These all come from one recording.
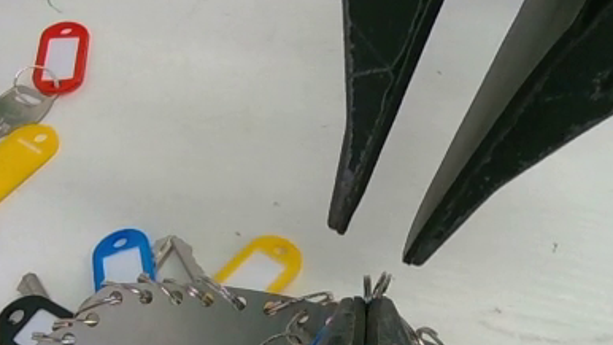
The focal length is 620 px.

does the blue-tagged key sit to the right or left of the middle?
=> left
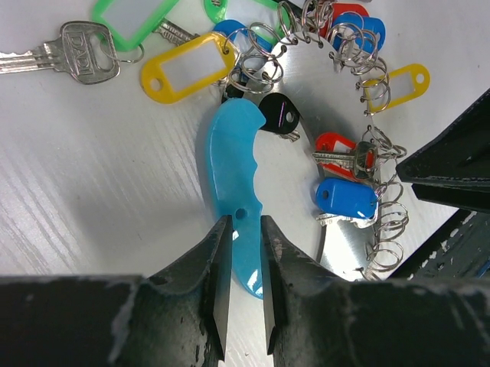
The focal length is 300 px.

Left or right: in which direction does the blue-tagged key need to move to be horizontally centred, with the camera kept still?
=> left
